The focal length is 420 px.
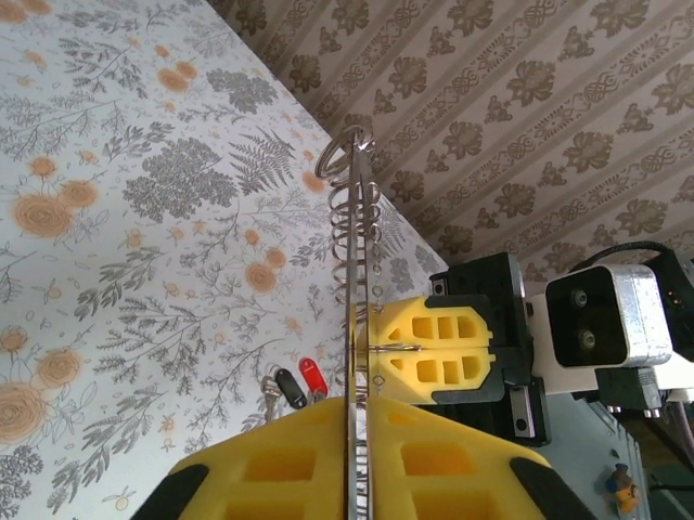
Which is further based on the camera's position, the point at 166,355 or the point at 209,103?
the point at 209,103

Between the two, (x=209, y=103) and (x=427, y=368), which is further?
(x=209, y=103)

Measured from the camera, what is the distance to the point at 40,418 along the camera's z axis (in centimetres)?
30.9

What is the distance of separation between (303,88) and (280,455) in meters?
0.809

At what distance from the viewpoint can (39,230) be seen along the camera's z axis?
0.373 metres

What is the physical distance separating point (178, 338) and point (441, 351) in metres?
0.296

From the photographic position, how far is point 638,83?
0.594 metres

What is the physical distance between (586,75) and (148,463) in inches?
28.47

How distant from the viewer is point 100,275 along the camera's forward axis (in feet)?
1.270

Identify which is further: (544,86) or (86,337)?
(544,86)

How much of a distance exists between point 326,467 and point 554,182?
0.744 metres

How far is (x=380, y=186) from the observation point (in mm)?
833

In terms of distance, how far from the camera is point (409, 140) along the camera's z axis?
76.1 centimetres

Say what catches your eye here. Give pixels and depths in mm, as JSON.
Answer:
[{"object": "red-headed key", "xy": [312, 375], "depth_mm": 477}, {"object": "black-headed key", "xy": [290, 386], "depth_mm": 451}]

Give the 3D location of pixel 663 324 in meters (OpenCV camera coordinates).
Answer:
(0.128, 0.026, 0.171)

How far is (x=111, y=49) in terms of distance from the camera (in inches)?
20.94

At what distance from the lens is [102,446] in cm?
32.5

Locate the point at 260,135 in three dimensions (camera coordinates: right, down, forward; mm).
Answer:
(-135, -188, 635)
